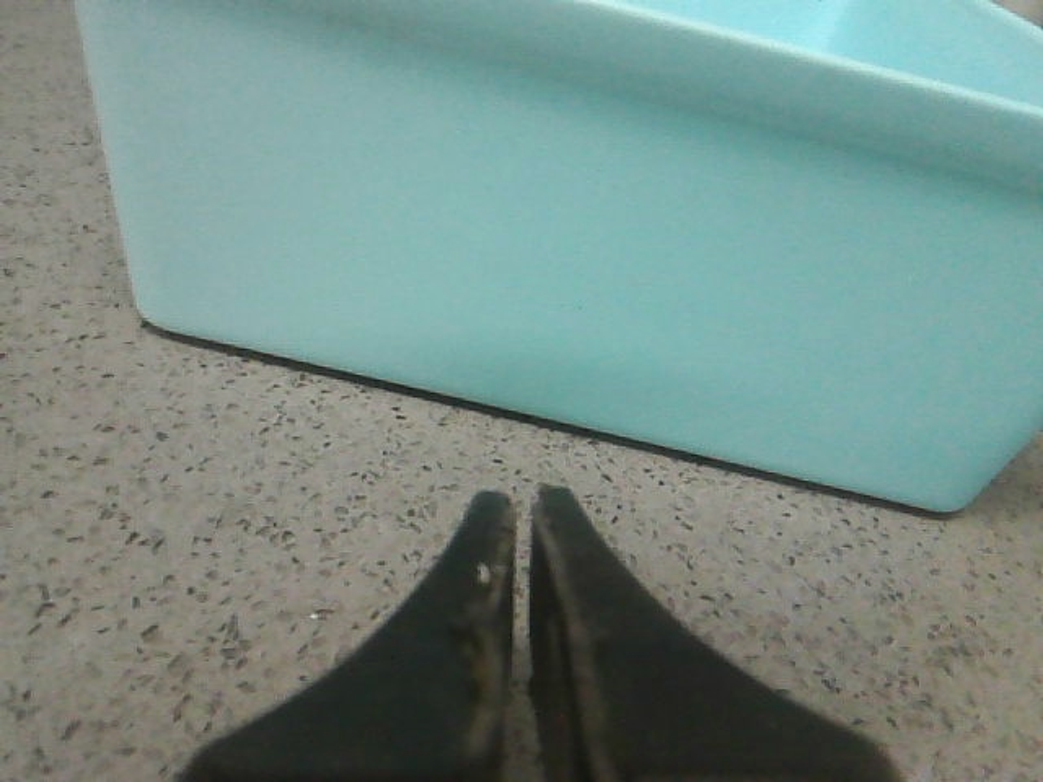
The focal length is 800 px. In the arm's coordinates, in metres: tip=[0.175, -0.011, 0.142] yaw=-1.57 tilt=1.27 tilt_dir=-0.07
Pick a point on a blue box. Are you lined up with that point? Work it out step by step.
Blue box: pixel (538, 245)
Spot straight below the gripper: (456, 727)
Error right in the image ~ 0.001 m
Error up in the image ~ 0.079 m
Image right, in the arm's axes = (cos(yaw), sin(yaw)) = (cos(-1.57), sin(-1.57)) = (0.001, -1.000)
Image up, in the arm's axes = (-sin(yaw), cos(yaw)) = (1.000, 0.001)
Move = error right * image right + error up * image up = 0.001 * (0.001, -1.000) + 0.079 * (1.000, 0.001) = (0.079, -0.001) m
Goal = tip + move = (0.175, -0.011) + (0.079, -0.001) = (0.254, -0.012) m
Length of the move = sqrt(0.079**2 + (-0.001)**2) = 0.079 m
Lined up (within 0.02 m)? 0.079 >= 0.02, so no
